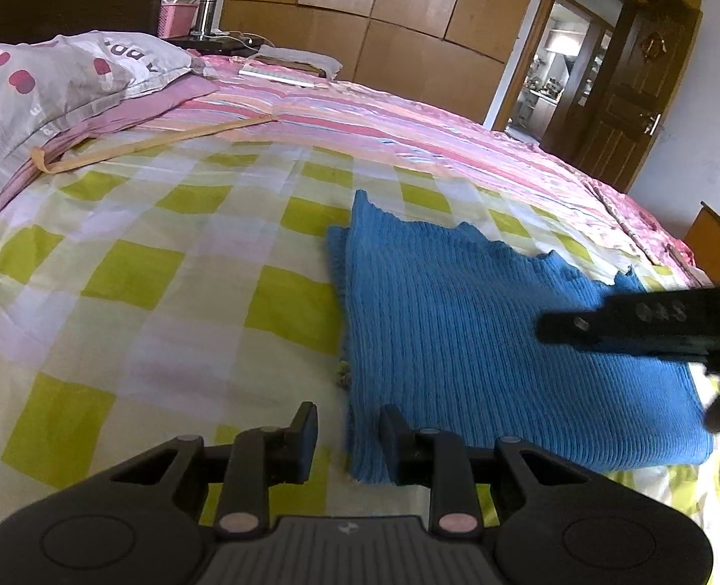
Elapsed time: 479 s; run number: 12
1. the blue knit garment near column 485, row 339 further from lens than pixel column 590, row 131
No.
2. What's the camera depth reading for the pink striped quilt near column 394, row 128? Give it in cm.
About 69 centimeters.
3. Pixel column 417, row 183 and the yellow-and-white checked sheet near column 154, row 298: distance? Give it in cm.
About 35 centimeters.
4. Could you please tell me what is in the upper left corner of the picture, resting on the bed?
It is a pillow in a light, patterned cover.
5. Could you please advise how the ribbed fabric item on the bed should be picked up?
Pinch a folded edge gently
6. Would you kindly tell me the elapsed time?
479 s
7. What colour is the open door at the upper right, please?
Dark brown
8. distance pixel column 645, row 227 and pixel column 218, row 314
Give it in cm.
About 122 centimeters.
